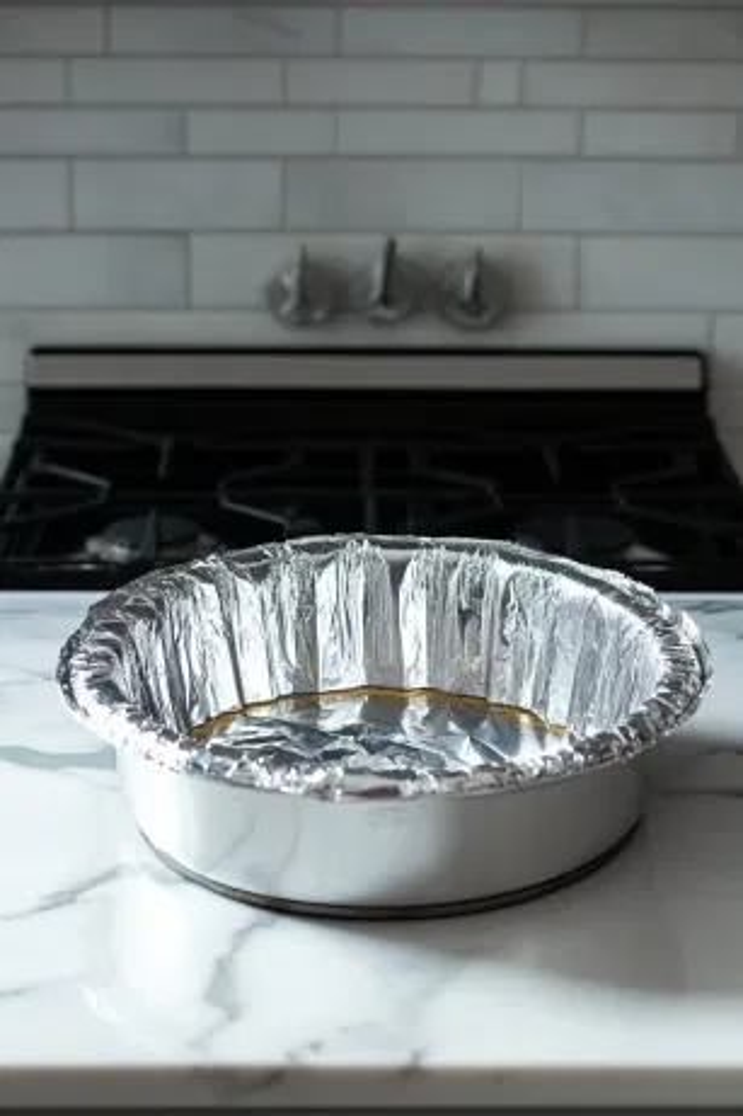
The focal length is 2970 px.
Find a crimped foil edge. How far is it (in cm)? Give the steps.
Pixel: (320, 783)
Edges: (59, 681), (707, 681)
Apparent span = 707 - 59 = 648 px
True span ~ 28.6 cm
Depth = focal length * true span / apparent span = 2970 * 28.6 / 648 = 131.1 cm
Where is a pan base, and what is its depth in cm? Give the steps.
Pixel: (405, 911)
Edges: (163, 863), (628, 843)
Apparent span = sqrt((628 - 163)**2 + (863 - 843)**2) = 465 px
True span ~ 19.8 cm
Depth = focal length * true span / apparent span = 2970 * 19.8 / 465 = 126.5 cm
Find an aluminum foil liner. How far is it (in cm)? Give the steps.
Pixel: (383, 642)
Edges: (59, 666), (707, 666)
Apparent span = 707 - 59 = 648 px
True span ~ 31.8 cm
Depth = focal length * true span / apparent span = 2970 * 31.8 / 648 = 145.8 cm
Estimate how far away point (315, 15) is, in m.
1.87
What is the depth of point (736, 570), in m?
1.65
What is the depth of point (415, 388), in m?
1.93
